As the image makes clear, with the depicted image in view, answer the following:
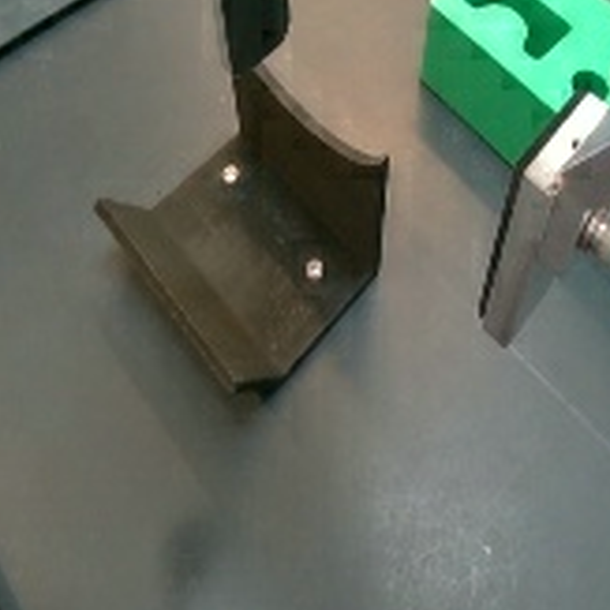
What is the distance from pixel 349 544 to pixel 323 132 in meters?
0.158

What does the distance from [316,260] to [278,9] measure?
0.584 ft

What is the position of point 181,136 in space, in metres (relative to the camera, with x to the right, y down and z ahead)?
(-0.083, -0.085, 0.395)

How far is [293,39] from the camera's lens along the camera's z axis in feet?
1.413

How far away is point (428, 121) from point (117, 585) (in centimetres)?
28.0

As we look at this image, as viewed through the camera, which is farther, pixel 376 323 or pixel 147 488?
pixel 376 323

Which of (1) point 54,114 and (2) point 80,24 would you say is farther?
(2) point 80,24

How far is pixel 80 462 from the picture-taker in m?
0.306

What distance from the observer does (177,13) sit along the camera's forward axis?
0.448 meters

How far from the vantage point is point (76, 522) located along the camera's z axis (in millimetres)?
294

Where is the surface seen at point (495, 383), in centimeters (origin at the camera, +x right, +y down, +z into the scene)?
(10.3, 3.2, 31.2)

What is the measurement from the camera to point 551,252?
0.376 feet

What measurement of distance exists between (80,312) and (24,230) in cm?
6.4

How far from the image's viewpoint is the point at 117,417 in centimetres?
31.5

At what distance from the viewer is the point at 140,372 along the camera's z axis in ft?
1.066

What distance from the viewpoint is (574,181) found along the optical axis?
0.338 ft

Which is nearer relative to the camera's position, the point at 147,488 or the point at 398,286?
the point at 147,488
